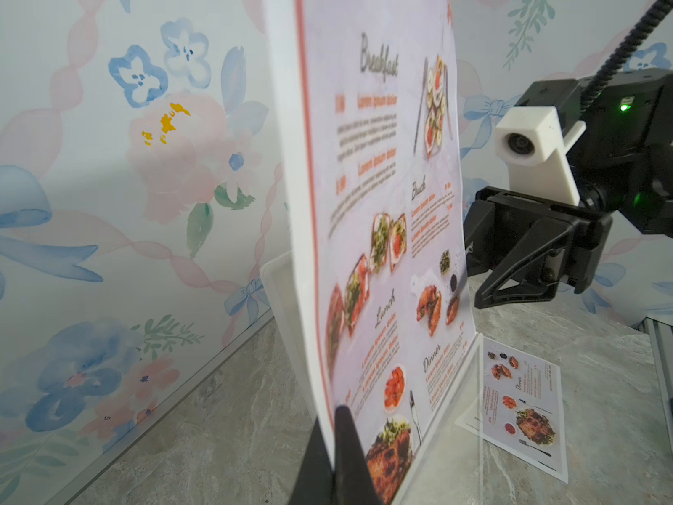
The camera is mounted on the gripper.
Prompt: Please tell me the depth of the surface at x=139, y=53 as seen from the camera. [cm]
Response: It's roughly 33.7 cm from the lens.

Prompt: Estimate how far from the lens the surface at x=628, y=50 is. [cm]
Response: The surface at x=628, y=50 sits about 17.1 cm away.

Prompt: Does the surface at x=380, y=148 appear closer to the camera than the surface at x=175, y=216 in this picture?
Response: yes

